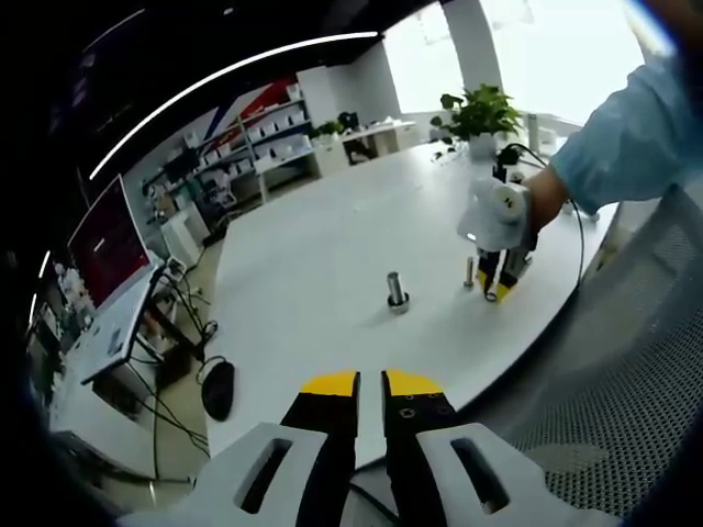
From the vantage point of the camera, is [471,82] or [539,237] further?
[471,82]

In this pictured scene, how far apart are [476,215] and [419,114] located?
4.294 metres

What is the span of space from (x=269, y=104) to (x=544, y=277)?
5.753m

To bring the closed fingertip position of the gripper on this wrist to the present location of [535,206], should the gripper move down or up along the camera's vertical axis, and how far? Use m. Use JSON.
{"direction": "up", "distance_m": 0.119}

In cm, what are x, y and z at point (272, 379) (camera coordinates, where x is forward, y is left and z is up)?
(32.3, 14.7, -17.8)

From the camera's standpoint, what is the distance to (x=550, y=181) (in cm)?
18.8

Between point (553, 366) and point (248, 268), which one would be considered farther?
point (248, 268)

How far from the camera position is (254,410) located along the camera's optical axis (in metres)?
0.281

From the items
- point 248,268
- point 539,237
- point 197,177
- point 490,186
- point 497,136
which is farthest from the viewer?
point 197,177

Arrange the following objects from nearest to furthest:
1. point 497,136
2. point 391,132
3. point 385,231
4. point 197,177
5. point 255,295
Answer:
point 255,295, point 385,231, point 497,136, point 391,132, point 197,177

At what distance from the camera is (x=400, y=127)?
10.075 feet

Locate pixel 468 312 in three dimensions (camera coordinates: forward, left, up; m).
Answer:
(0.329, -0.159, -0.068)

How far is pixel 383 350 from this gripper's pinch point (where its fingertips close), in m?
0.210

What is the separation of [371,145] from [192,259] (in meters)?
3.336

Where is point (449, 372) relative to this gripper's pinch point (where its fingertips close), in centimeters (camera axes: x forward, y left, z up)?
(14.2, -11.3, -8.5)

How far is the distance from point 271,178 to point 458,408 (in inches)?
201.31

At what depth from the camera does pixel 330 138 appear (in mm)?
2797

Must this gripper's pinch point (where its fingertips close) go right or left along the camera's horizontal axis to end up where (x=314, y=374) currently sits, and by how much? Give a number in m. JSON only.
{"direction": "left", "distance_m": 0.072}

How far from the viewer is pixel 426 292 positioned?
384 millimetres

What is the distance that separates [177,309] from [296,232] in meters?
2.474

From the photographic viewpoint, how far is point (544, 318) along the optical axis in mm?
271

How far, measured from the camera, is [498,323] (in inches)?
11.70

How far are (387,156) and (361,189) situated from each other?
52.1cm

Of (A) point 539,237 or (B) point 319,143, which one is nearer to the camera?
(A) point 539,237

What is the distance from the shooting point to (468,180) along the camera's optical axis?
720 mm

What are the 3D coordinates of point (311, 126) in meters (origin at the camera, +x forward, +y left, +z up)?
(4.447, 1.200, 3.171)

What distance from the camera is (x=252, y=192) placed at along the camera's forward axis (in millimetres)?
4479
